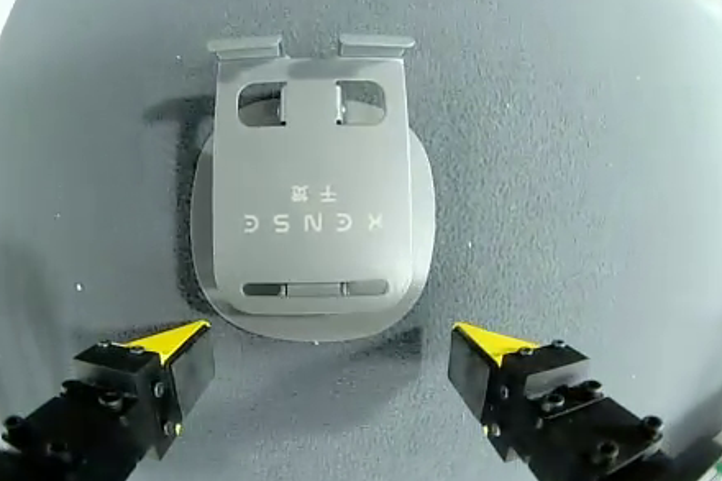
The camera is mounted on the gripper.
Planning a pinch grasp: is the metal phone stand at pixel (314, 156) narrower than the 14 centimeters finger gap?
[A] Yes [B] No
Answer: [A] Yes
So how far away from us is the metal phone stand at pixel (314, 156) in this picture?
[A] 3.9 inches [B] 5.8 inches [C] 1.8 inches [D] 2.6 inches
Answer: [A] 3.9 inches
